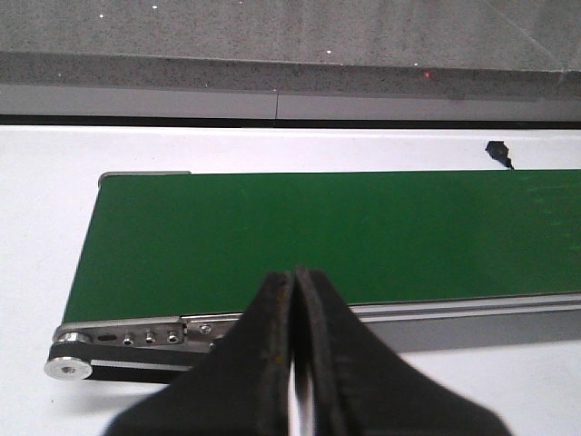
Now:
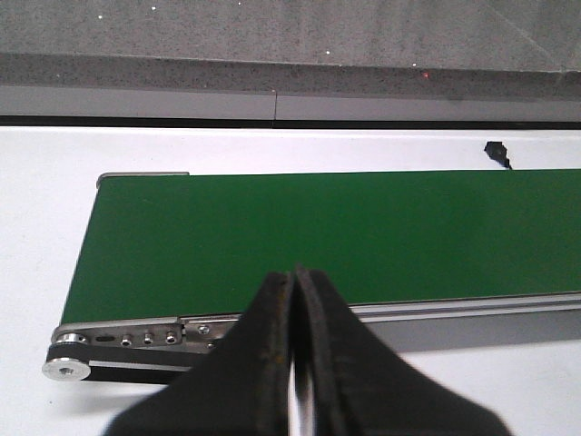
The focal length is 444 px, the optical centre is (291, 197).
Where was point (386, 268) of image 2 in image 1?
[388, 267]
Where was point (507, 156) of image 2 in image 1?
[508, 156]
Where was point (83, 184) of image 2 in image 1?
[84, 184]
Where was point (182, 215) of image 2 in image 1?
[184, 215]
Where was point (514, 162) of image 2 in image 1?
[515, 161]
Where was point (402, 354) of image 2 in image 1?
[402, 354]
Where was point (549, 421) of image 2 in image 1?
[551, 420]
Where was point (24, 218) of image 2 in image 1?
[26, 217]
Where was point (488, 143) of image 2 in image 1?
[490, 142]
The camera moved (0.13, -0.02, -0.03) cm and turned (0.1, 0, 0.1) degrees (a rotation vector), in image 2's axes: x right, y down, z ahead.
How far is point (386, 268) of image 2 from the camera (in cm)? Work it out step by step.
In image 1: (388, 267)
Lens distortion: small
Corrected for the turn = (388, 267) rotated by (-0.1, 0, -0.1) degrees = (388, 268)
Shift in x = 388 − 386 = 2 px, too small to triangulate
Depth ≈ 35.0 cm
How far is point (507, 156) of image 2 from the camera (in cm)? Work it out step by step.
In image 1: (508, 156)
Lens distortion: small
Corrected for the turn = (508, 156) rotated by (-0.1, 0, -0.1) degrees = (508, 156)
Shift in x = 508 − 507 = 1 px, too small to triangulate
Depth ≈ 59.5 cm
